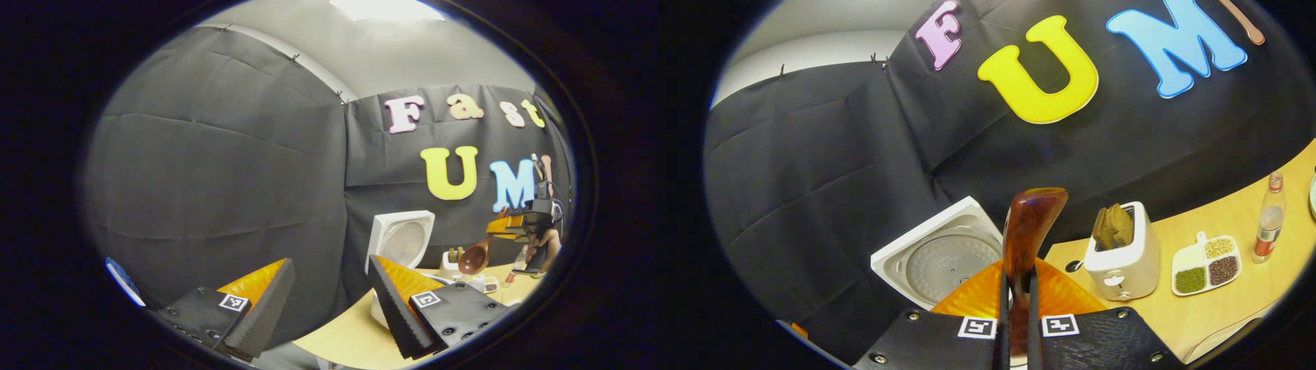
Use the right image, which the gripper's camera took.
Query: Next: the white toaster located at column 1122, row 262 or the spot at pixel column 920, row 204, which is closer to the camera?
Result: white toaster located at column 1122, row 262
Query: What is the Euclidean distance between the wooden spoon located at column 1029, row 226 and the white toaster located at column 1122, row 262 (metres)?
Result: 0.329
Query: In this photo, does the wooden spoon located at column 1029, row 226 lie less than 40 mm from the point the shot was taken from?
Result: No.
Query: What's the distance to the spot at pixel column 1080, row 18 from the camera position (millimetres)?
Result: 381
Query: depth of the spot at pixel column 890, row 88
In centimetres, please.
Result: 99.8
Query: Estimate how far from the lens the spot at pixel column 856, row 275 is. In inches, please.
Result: 30.0
